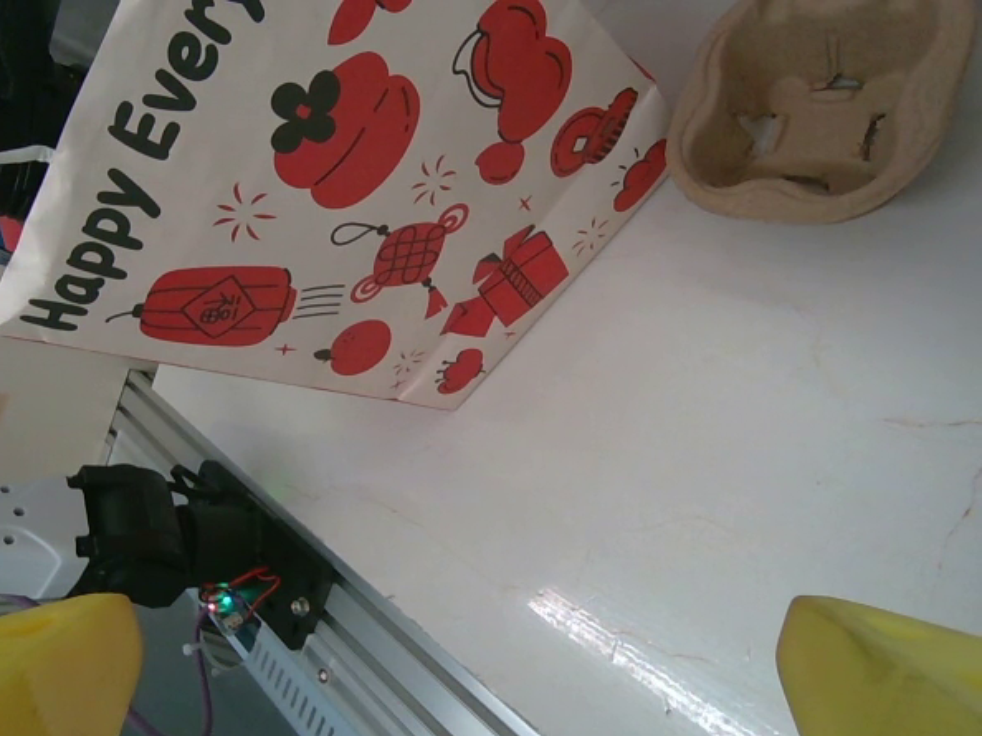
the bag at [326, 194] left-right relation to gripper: left
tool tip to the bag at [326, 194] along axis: 18.5 centimeters
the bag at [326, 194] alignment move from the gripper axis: 5.0 centimeters to the left and 3.0 centimeters up
